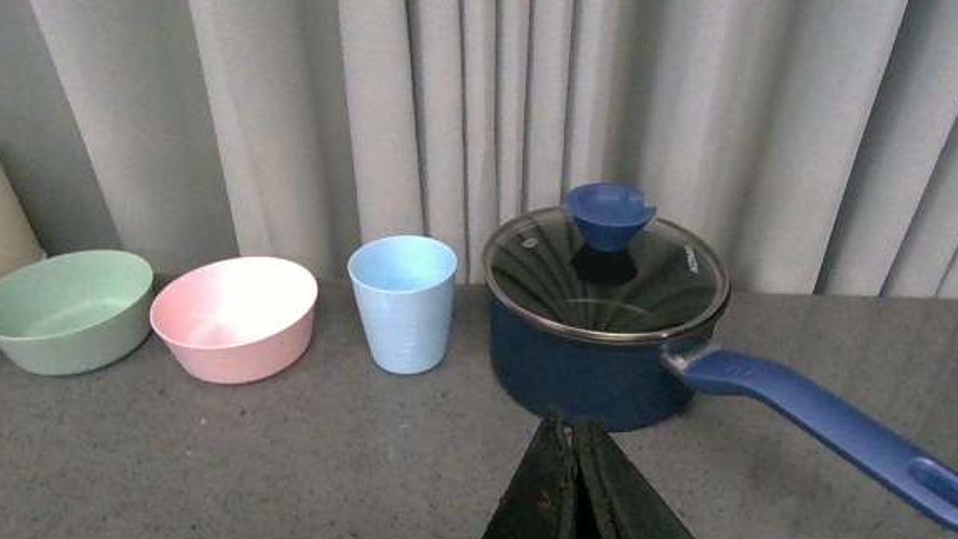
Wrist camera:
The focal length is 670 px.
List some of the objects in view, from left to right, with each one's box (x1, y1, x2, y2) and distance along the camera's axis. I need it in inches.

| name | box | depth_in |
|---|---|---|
| pink bowl | [150, 257, 319, 384] | 21.2 |
| light blue cup | [347, 235, 457, 374] | 20.5 |
| small blue bowl | [564, 184, 656, 252] | 16.6 |

